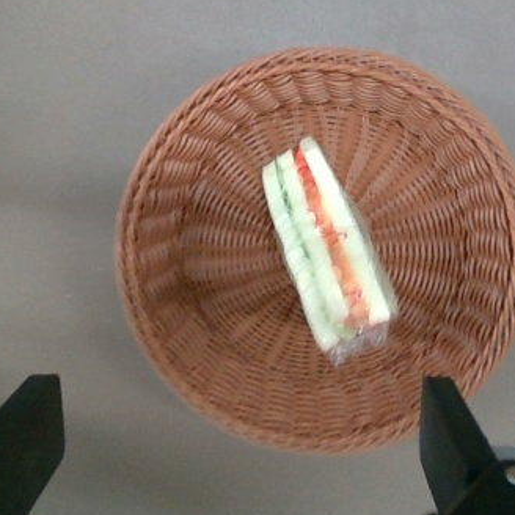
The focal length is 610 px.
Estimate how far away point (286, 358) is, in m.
0.48
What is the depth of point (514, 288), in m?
0.42
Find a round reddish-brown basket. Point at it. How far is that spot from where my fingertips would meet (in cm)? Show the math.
Where the fingertips would meet: at (246, 385), depth ≈ 16.3 cm
Round reddish-brown basket: at (424, 167), depth ≈ 45.7 cm
Forward = object depth - fingertip depth = 45.7 - 16.3 = 29.4 cm
Right of the fingertips ≈ 11.2 cm
Down from the fingertips ≈ -7.0 cm
Straight-line distance = sqrt(forward^2 + right^2 + down^2) = sqrt(29.4^2 + 11.2^2 + (-7.0)^2) = 32.2 cm
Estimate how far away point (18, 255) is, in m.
0.49
